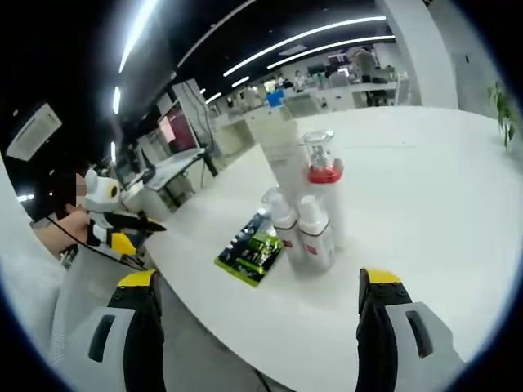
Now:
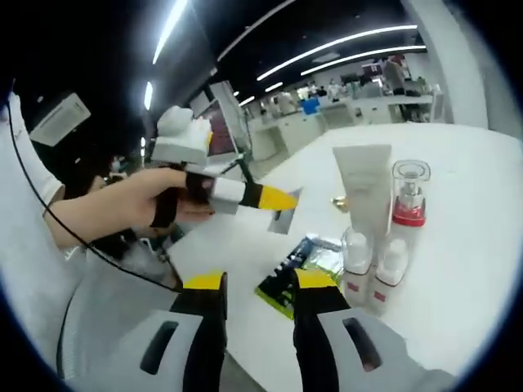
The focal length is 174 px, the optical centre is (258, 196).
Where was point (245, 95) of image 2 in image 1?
[212, 92]
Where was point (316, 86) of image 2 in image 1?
[283, 79]
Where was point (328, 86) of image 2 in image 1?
[295, 78]
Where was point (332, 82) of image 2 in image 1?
[297, 74]
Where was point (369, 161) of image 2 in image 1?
[281, 136]
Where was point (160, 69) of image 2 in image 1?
[127, 75]
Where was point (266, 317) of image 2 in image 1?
[224, 282]
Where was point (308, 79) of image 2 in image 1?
[275, 72]
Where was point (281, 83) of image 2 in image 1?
[248, 78]
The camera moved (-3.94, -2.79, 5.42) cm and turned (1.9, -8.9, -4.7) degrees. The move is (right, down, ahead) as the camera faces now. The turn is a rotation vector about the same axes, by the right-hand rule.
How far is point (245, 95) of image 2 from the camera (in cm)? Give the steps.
In image 1: (212, 92)
Lens distortion: too large to triangulate
Depth by eye ≈ 446.7 cm
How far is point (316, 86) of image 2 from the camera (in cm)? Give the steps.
In image 1: (283, 79)
Lens distortion: too large to triangulate
Depth by eye ≈ 412.1 cm
